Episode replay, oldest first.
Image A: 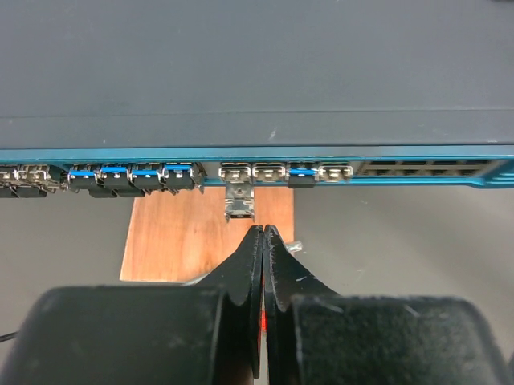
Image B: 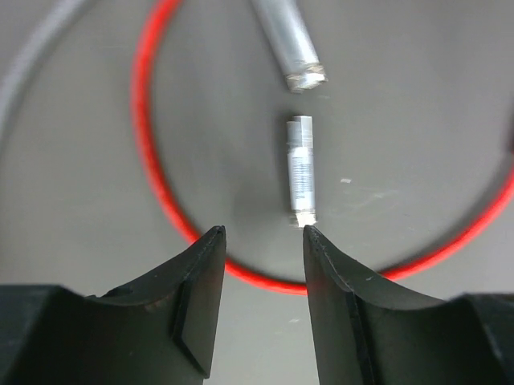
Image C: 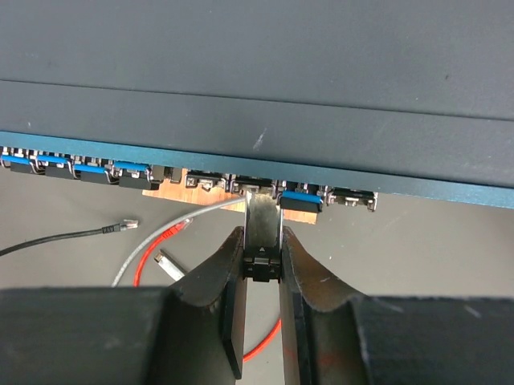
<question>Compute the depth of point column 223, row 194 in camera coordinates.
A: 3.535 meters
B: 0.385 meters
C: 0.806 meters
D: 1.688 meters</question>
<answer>B</answer>
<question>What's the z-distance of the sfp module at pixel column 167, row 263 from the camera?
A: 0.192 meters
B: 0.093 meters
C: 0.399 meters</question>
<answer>C</answer>
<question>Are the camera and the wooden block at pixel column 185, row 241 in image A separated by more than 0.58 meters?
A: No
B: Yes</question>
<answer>A</answer>
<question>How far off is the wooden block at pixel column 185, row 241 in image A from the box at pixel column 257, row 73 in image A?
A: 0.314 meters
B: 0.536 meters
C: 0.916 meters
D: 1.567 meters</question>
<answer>A</answer>
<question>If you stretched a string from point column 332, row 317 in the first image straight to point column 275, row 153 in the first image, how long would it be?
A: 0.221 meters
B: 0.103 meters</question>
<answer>B</answer>
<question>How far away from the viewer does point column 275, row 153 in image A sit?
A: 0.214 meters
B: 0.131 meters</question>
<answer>B</answer>
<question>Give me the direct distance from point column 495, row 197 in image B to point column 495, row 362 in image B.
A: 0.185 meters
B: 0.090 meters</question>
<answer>A</answer>
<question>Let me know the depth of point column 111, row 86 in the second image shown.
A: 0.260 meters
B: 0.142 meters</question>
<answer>B</answer>
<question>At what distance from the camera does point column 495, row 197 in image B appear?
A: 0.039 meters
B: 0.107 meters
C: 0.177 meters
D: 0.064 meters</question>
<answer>C</answer>
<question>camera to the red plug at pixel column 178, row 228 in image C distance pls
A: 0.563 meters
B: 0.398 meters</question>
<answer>B</answer>
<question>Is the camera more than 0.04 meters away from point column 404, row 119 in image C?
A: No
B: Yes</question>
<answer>B</answer>
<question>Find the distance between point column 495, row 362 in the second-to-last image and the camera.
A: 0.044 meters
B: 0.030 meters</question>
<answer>B</answer>
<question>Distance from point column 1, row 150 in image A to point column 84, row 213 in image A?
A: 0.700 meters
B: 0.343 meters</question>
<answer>B</answer>
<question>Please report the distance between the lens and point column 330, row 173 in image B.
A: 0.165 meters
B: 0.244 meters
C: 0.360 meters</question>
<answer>A</answer>
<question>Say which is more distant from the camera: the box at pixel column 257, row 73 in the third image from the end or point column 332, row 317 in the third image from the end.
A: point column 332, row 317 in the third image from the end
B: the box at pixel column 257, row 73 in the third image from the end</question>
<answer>B</answer>
